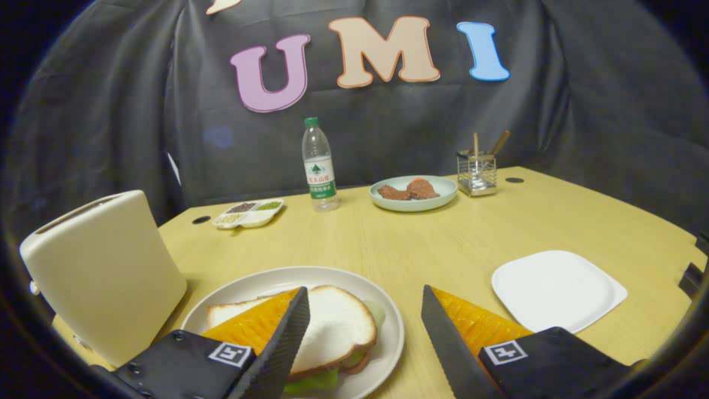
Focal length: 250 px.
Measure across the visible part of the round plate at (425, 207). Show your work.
Actual span: about 21.1 cm
Opposite edges: (370, 195), (455, 191)
Span in the image = sqrt((455 - 370)^2 + (195 - 191)^2) = 85 px
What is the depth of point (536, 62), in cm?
71.8
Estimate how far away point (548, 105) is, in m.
0.776
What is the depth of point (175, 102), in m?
0.670
